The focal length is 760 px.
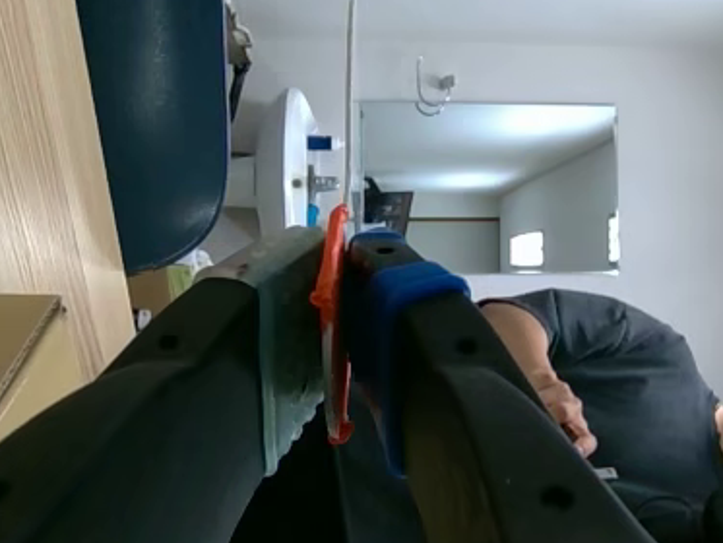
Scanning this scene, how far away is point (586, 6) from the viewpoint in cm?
235.4

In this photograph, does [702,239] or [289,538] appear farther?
[702,239]

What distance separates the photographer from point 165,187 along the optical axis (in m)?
0.60

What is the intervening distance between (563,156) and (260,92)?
121.9cm

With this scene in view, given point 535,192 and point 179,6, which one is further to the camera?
point 535,192

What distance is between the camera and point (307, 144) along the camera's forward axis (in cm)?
262.5

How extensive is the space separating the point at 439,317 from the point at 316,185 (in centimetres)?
257.8

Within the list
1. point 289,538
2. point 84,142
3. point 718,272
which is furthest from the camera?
point 718,272

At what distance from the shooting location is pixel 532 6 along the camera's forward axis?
2372mm

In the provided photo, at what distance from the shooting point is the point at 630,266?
2.69 m

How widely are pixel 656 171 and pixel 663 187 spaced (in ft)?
0.21

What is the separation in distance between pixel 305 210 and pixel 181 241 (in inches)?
77.23

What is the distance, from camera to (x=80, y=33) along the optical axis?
0.50m

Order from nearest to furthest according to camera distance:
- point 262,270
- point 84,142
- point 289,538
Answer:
point 262,270
point 84,142
point 289,538

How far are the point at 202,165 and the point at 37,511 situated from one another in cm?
56.8

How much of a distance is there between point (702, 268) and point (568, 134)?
2.281 feet

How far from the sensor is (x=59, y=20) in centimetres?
45.2

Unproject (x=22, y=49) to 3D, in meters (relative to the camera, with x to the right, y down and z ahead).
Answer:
(-0.179, -0.118, 0.407)

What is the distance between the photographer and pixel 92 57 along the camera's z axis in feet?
1.69

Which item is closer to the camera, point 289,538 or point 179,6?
point 179,6

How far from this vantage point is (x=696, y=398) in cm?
113.2

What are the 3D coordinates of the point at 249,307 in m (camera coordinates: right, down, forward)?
(-0.014, 0.005, 0.099)

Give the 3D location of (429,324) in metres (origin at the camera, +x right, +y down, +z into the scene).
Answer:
(0.009, 0.007, 0.095)
